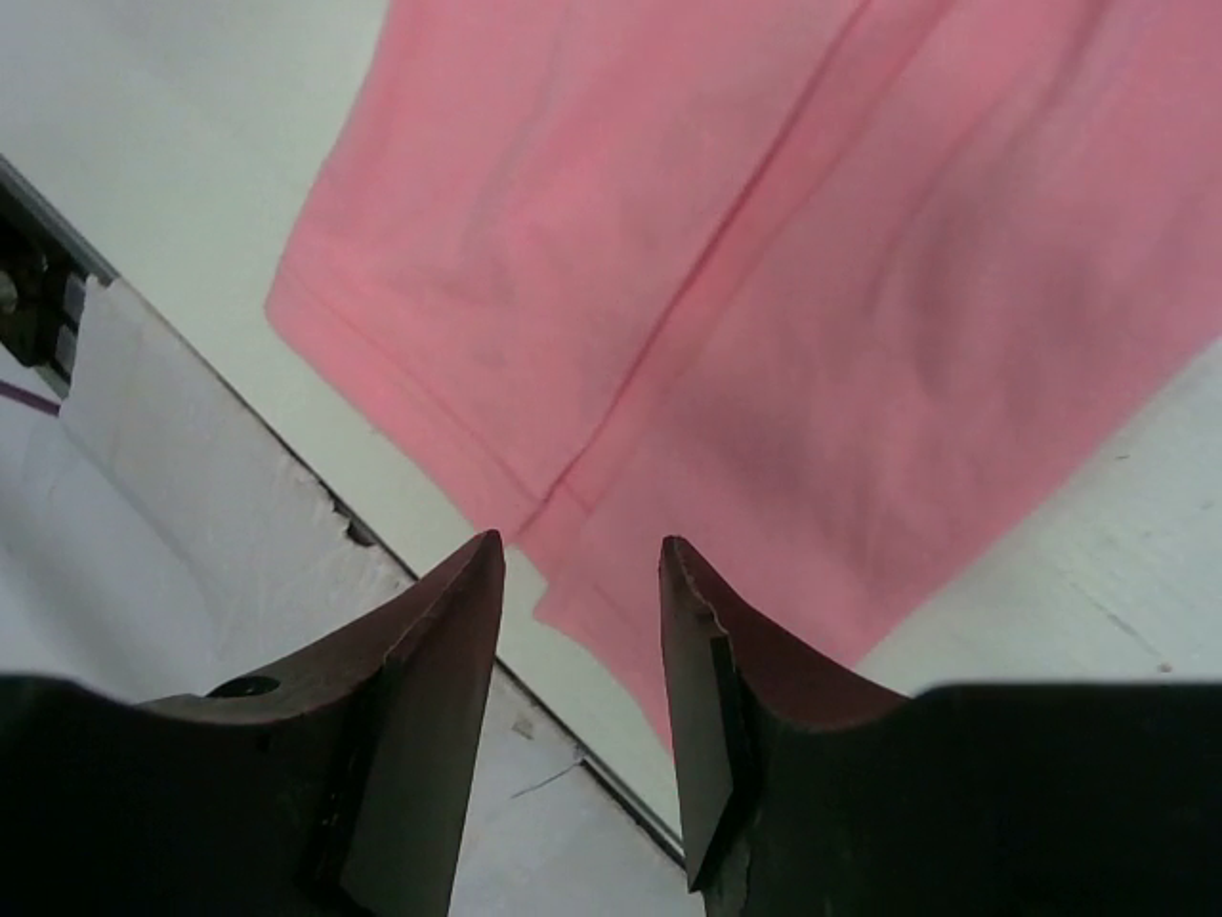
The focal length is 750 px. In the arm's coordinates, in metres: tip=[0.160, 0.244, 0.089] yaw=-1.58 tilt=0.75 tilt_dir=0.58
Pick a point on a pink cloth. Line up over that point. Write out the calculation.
Pink cloth: pixel (795, 285)
Where the gripper would land: (710, 463)
Offset right in the picture ≈ 0.022 m
Offset up in the picture ≈ 0.050 m
Picture right, in the arm's axes = (cos(yaw), sin(yaw)) = (cos(-1.58), sin(-1.58)) = (-0.009, -1.000)
Picture up, in the arm's axes = (-sin(yaw), cos(yaw)) = (1.000, -0.009)
Move = offset right · picture right + offset up · picture up = 0.022 · (-0.009, -1.000) + 0.050 · (1.000, -0.009) = (0.050, -0.022) m
Goal = tip + move = (0.160, 0.244) + (0.050, -0.022) = (0.210, 0.222) m
Distance to move = √(0.050² + (-0.022)²) = 0.055 m
Lined up to begin with (within 0.02 m)? 0.055 ≥ 0.02, so no
